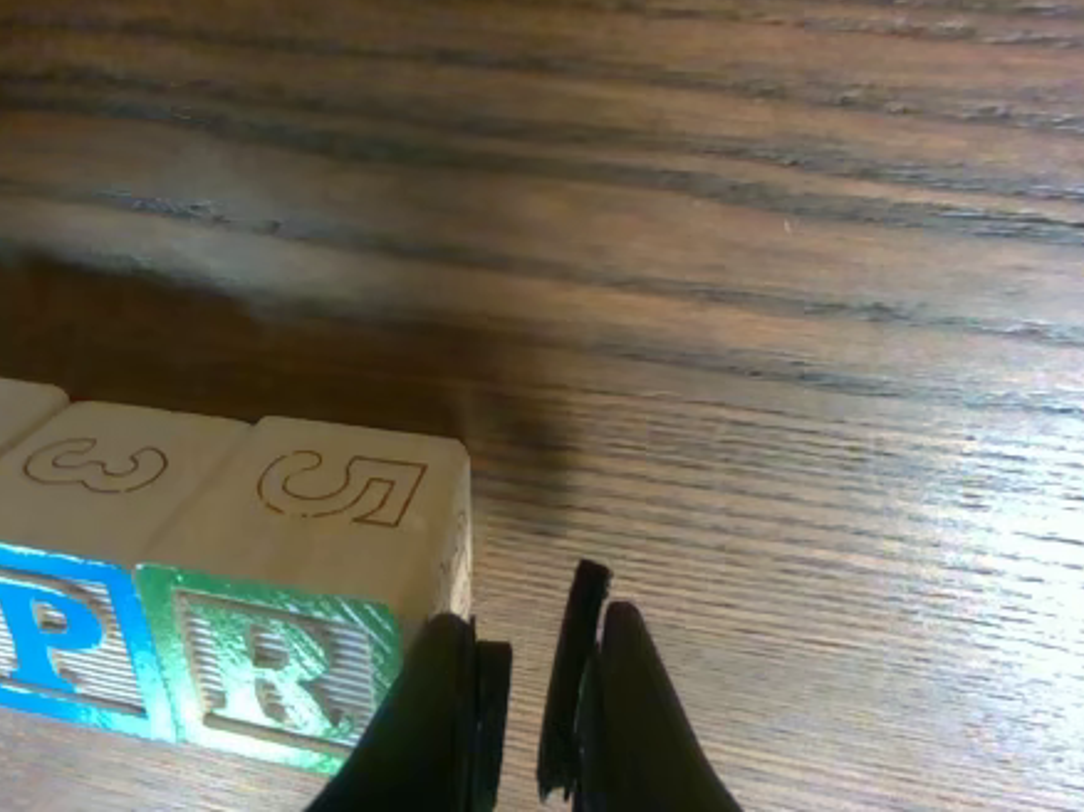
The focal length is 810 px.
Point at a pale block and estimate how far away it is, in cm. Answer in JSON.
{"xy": [308, 560], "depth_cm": 8.8}
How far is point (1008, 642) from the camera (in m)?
0.102
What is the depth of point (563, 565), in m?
0.113
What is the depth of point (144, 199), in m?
0.101
